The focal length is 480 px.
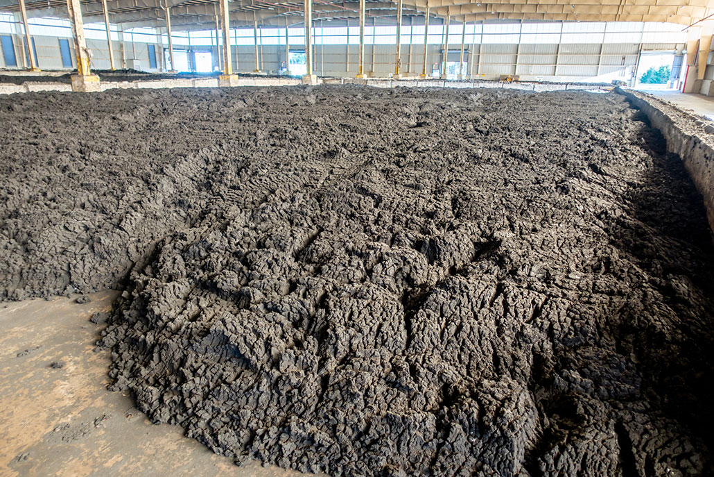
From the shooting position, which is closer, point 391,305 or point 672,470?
point 672,470

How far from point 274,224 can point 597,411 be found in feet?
10.7

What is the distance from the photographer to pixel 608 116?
9930mm

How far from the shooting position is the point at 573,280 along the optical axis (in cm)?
373

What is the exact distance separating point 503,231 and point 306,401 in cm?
243

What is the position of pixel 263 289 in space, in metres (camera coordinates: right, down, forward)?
(-0.74, 0.40, 3.84)

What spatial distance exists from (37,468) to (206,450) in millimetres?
873

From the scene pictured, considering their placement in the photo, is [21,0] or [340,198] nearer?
[340,198]

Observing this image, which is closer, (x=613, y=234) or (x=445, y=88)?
(x=613, y=234)

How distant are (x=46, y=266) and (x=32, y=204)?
1.13 m

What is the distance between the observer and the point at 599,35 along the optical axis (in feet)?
123

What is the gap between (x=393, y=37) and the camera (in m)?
41.2

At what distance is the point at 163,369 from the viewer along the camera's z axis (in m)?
3.34

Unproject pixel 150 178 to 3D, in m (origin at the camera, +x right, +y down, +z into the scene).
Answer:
(-2.55, -0.74, 5.97)

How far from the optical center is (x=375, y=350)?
3213 mm

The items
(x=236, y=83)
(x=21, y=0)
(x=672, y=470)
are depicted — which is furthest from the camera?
(x=21, y=0)

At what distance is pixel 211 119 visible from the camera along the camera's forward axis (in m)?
8.58

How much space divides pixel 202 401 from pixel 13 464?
100cm

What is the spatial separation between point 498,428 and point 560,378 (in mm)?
595

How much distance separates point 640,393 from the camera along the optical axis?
2.83 m

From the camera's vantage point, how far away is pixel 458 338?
128 inches

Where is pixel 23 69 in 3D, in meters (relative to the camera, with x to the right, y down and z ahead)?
(-14.42, -7.31, 20.95)

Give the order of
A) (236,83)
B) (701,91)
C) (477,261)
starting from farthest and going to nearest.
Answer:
(701,91)
(236,83)
(477,261)
